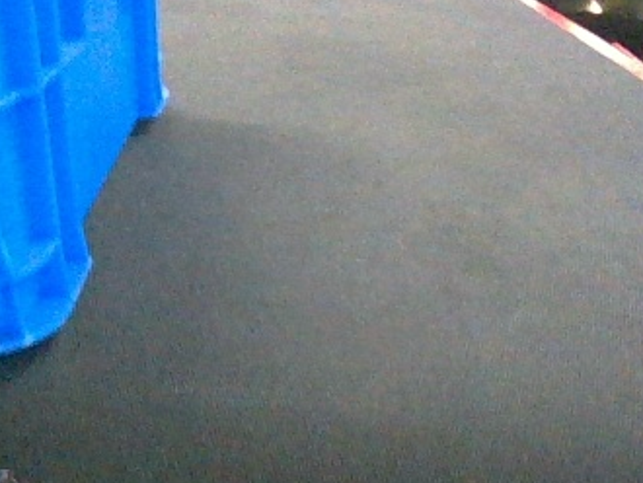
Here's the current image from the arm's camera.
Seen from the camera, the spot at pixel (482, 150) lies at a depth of 20 inches.
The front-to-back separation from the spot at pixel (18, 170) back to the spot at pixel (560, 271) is 4 inches.
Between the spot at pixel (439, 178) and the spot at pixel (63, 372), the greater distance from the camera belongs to the spot at pixel (439, 178).
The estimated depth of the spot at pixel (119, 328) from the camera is 11 inches.
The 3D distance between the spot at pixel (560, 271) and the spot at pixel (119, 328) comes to 8 inches.
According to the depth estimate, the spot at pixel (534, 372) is 11 inches from the camera.
